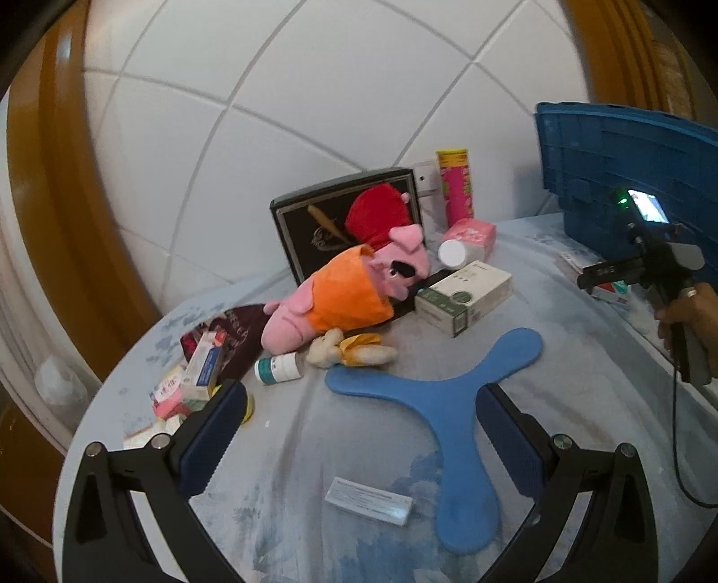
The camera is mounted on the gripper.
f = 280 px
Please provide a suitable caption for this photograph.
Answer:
A plush pig, assorted boxes and a blue three-armed object are arranged on a cloth-covered table against a white tiled wall.
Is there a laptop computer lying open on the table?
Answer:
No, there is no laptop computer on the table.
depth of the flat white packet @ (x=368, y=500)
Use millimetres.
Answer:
181 mm
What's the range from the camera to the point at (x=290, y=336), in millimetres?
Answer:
344 mm
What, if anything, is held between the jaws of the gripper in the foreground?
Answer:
Nothing; the jaws are empty.
